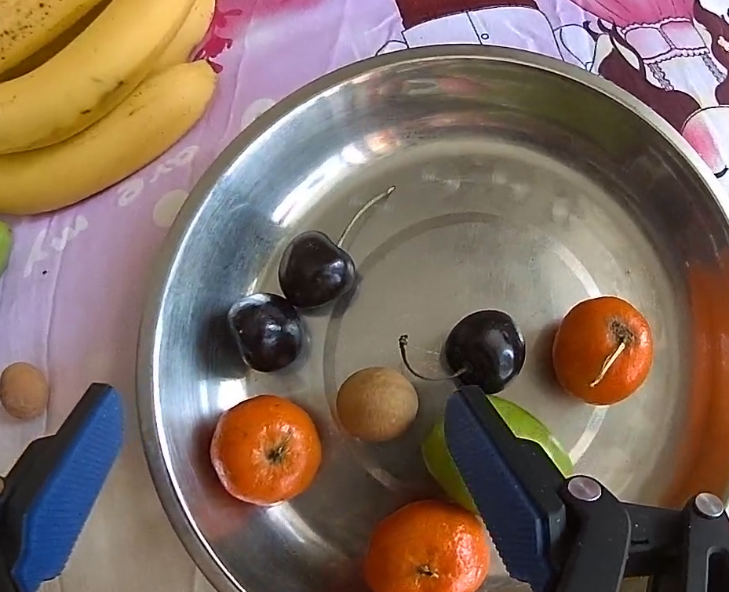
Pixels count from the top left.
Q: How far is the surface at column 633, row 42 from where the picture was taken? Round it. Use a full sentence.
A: The surface at column 633, row 42 sits 21 centimeters from the camera.
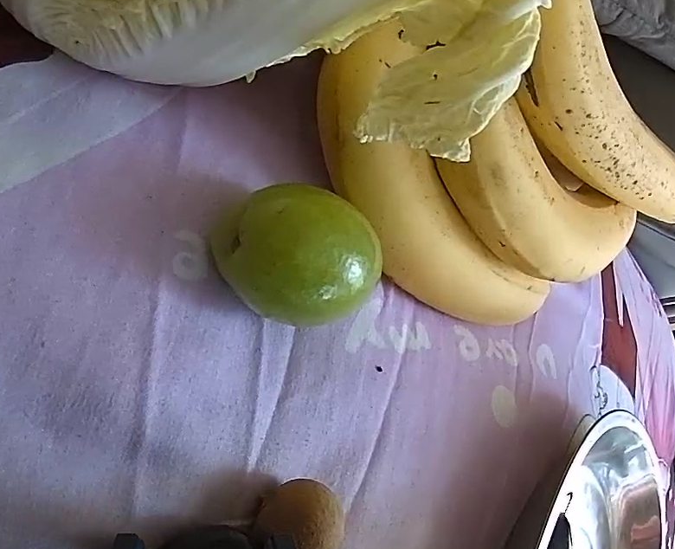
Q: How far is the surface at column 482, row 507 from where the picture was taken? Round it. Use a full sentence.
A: The surface at column 482, row 507 sits 20 centimeters from the camera.
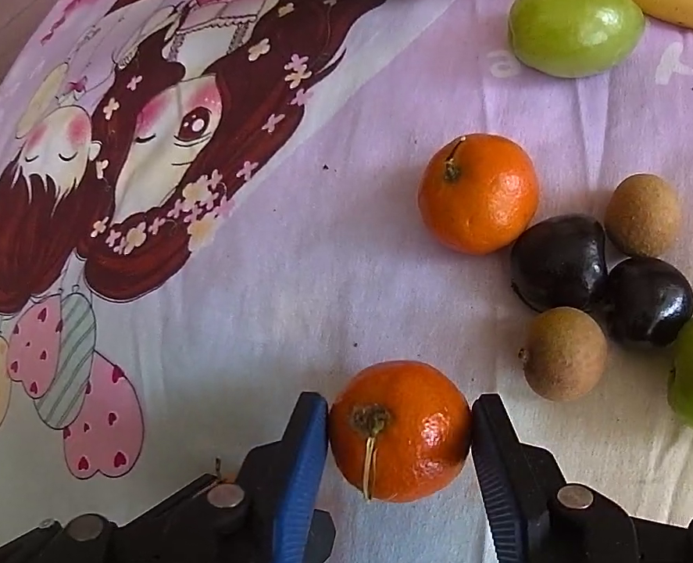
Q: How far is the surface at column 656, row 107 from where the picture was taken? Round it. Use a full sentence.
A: The surface at column 656, row 107 sits 14 centimeters from the camera.
